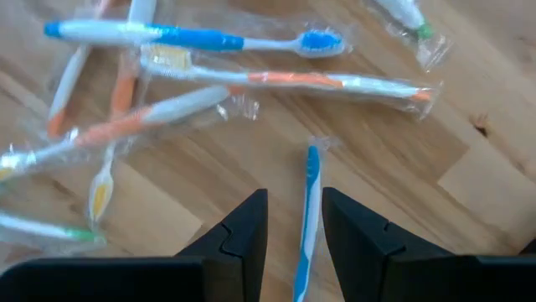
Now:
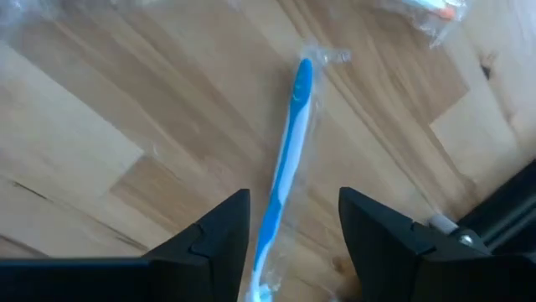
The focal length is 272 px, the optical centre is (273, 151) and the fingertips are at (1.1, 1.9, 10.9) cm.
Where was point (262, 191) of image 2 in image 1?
[293, 250]
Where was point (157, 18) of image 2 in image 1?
[210, 134]
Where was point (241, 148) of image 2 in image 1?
[273, 215]
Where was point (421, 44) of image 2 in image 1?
[411, 119]
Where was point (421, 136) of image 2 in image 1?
[431, 192]
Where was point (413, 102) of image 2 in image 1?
[415, 165]
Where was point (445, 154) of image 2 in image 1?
[462, 207]
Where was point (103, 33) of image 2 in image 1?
[177, 148]
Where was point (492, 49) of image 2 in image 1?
[481, 112]
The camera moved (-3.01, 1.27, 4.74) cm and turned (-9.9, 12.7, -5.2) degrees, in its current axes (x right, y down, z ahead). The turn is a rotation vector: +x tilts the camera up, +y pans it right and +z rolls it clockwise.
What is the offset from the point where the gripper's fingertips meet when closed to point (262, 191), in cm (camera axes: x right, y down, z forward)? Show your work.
Same point in image 1: (293, 250)
Lens distortion: small
Corrected for the turn = (293, 250) rotated by (9.9, -12.7, 5.2) degrees = (226, 199)
Disparity in x = 226 - 262 = -36 px
Pixels from centre = 226 - 273 = -47 px
Depth = (focal length · move right - pixels from centre · move ahead) / disparity = (272 · (-3.01) - (-47) · 4.74) / (-36) = (-818.72 - (-222.78)) / (-36) = -595.94 / (-36) = 16.6 cm
Right of the camera = (x - centre x) · depth / focal length = (262 - 273) · 16.6 / 272 = -0.7 cm
Down from the camera = (y - centre y) · depth / focal length = (191 - 151) · 16.6 / 272 = 2.4 cm
From the fingertips = (right, down, depth) - fingertips = (-0.7, 2.4, 16.6) - (1.1, 1.9, 10.9) = (-1.8, 0.5, 5.7) cm
Would the fingertips close on that exact spot? no
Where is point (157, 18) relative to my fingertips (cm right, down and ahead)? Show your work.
Same point in image 1: (210, 134)
Lens distortion: small
Corrected for the turn = (210, 134) rotated by (9.9, -12.7, 5.2) degrees = (143, 73)
Disparity in y = 73 - 18 = 55 px
Pixels from centre = 73 - 151 = -78 px
Depth = (focal length · move down - pixels from centre · move ahead) / disparity = (272 · 1.27 - (-78) · 4.74) / 55 = (345.44 - (-369.72)) / 55 = 715.16 / 55 = 13.0 cm
Right of the camera = (x - centre x) · depth / focal length = (157 - 273) · 13.0 / 272 = -5.5 cm
Down from the camera = (y - centre y) · depth / focal length = (18 - 151) · 13.0 / 272 = -6.4 cm
From the fingertips = (right, down, depth) - fingertips = (-5.5, -6.4, 13.0) - (1.1, 1.9, 10.9) = (-6.6, -8.3, 2.1) cm
Would the fingertips close on that exact spot? no
